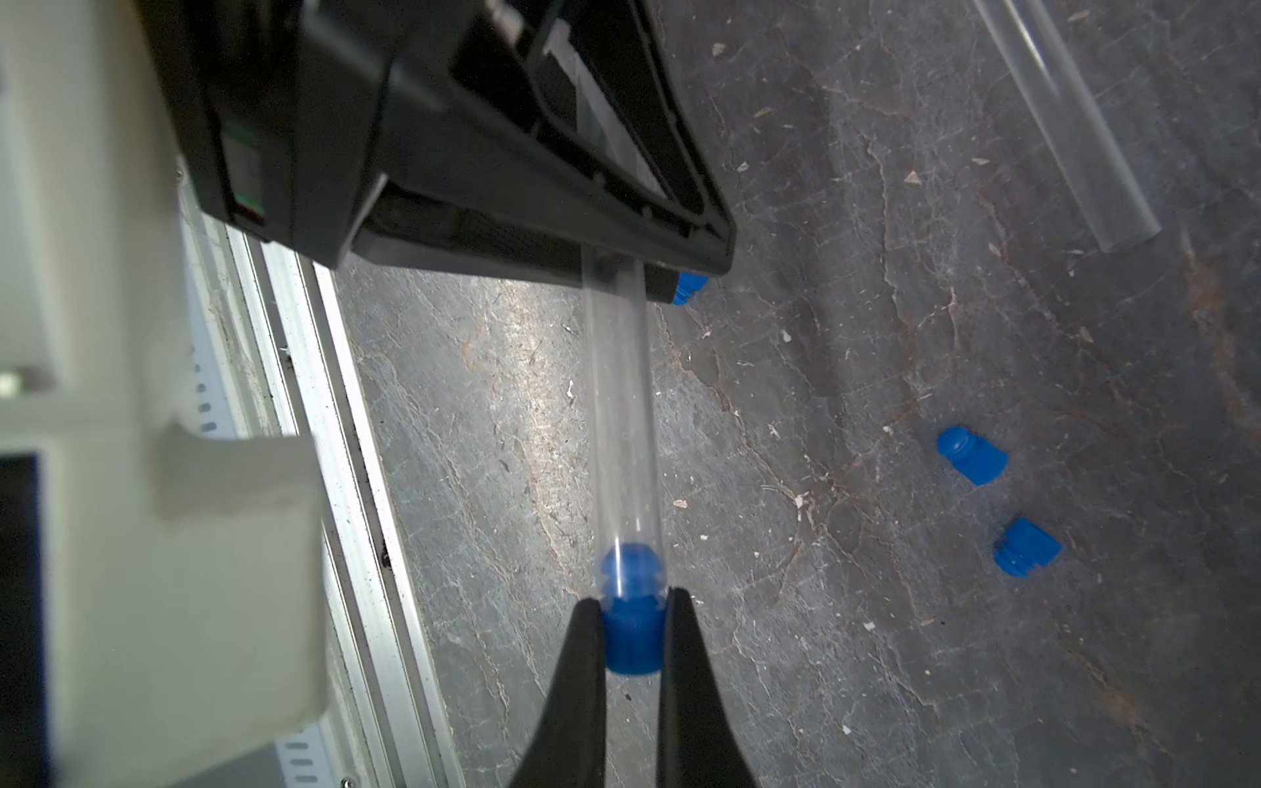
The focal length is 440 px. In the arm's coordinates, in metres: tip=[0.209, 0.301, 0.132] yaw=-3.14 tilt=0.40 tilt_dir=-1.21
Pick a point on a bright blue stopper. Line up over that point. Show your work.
Bright blue stopper: pixel (634, 641)
Spot straight below the gripper: (623, 633)
Error right in the picture ≈ 0.003 m
Error up in the picture ≈ 0.005 m
Picture right, in the arm's axes = (cos(yaw), sin(yaw)) = (cos(-3.14), sin(-3.14)) = (-1.000, -0.002)
Picture up, in the arm's axes = (-sin(yaw), cos(yaw)) = (0.002, -1.000)
Move = error right × picture right + error up × picture up = 0.003 × (-1.000, -0.002) + 0.005 × (0.002, -1.000) = (-0.003, -0.005) m
Target = tip + move = (0.209, 0.301) + (-0.003, -0.005) = (0.206, 0.296) m
Length of the move = √((-0.003)² + (-0.005)²) = 0.006 m
Lined up already (within 0.02 m)? 0.006 < 0.02, so yes
